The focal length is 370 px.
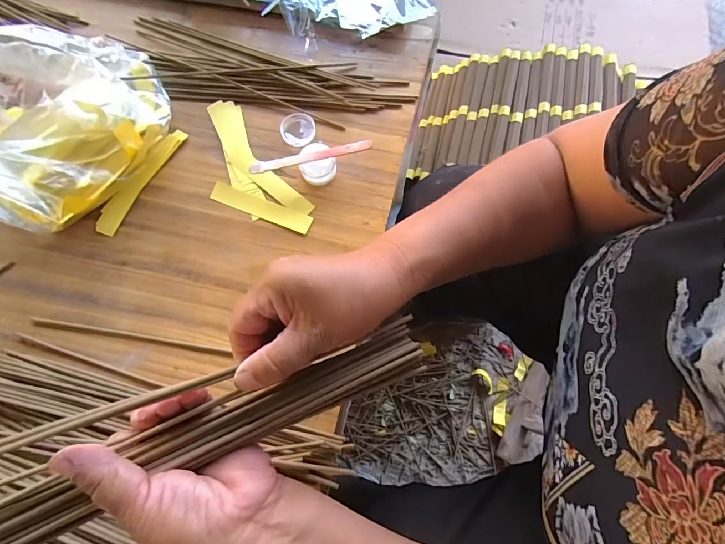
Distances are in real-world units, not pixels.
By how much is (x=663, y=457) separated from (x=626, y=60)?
1.124 meters

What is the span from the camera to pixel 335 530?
214 mm

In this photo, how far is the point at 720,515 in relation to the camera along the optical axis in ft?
0.444

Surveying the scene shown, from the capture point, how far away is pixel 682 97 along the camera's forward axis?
195mm

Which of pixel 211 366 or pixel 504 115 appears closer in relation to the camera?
pixel 211 366

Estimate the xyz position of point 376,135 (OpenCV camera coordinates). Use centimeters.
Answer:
(1.5, -14.8, 39.5)

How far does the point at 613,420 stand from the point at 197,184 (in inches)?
15.76

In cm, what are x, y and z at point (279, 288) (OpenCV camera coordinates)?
(-4.6, 0.9, 20.1)

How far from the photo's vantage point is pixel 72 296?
35.0cm

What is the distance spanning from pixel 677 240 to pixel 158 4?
1.966 ft

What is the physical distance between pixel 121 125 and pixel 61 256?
5.80 inches

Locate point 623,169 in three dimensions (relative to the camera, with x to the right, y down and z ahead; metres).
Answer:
(0.162, -0.064, 0.228)

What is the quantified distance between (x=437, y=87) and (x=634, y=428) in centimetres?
86.9

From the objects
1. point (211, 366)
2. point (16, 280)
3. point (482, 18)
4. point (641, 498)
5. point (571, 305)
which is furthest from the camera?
point (482, 18)

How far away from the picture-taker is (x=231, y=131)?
0.402 m

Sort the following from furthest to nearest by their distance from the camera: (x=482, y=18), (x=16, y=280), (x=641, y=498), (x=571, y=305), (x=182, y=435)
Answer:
(x=482, y=18) → (x=16, y=280) → (x=571, y=305) → (x=182, y=435) → (x=641, y=498)

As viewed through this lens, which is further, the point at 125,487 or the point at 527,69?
the point at 527,69

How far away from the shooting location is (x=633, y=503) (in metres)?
0.169

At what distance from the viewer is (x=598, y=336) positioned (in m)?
0.220

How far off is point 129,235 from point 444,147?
629mm

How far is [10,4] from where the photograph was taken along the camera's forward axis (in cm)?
47.2

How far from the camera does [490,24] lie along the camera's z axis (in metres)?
0.951
